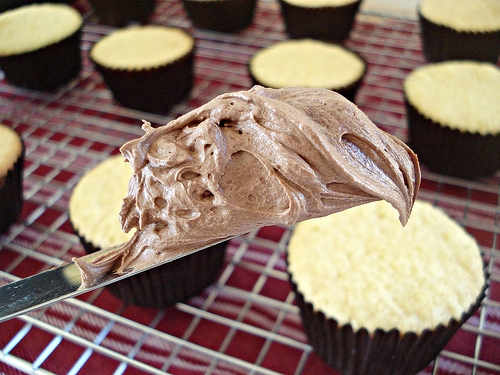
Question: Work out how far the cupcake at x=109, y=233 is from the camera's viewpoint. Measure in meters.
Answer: It's 0.283 m away.

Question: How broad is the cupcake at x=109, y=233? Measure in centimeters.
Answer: I'd estimate 6.2 cm.

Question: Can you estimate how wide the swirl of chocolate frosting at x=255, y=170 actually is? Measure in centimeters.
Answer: I'd say 3.9 cm.

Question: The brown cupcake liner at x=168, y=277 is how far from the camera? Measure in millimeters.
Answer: I'd say 280 mm.

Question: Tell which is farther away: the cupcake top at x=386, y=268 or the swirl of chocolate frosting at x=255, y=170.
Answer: The cupcake top is more distant.

